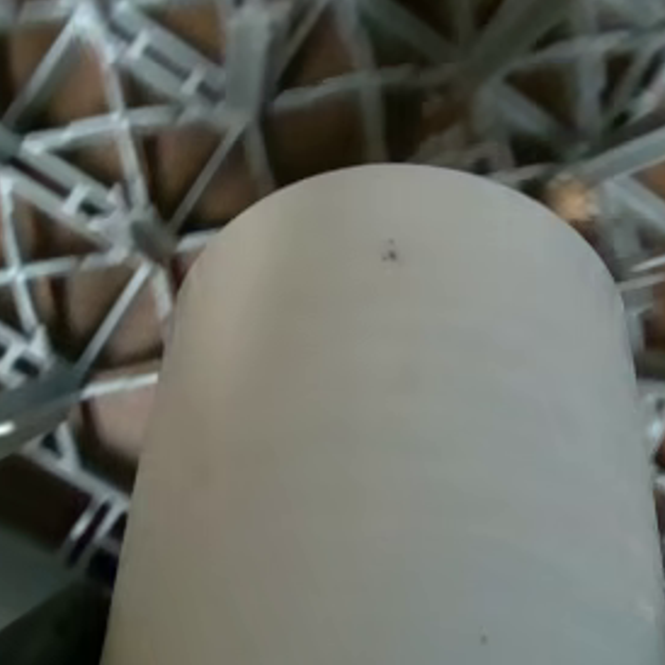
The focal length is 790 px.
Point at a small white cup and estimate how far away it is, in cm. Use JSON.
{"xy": [394, 396], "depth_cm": 8.1}
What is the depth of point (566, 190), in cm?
27.2
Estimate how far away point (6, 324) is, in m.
0.234
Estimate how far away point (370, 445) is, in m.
0.078
